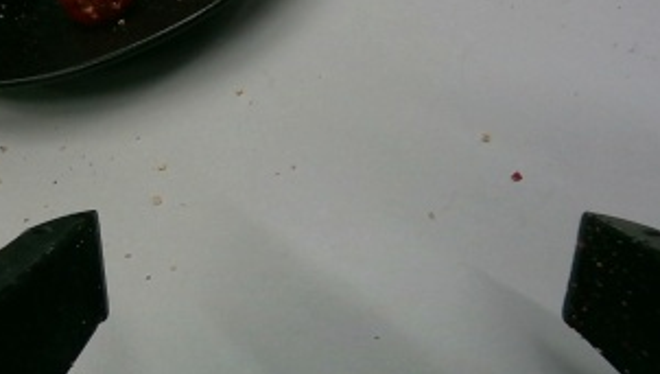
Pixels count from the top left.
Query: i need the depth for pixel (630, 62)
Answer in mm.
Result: Roughly 156mm.
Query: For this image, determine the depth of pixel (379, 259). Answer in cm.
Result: Roughly 13cm.
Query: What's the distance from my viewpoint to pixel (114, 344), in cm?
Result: Roughly 12cm.
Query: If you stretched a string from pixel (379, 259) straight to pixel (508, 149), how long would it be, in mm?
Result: Roughly 51mm.
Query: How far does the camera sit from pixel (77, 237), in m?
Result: Roughly 0.08m.
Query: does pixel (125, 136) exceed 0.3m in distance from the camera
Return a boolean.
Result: False
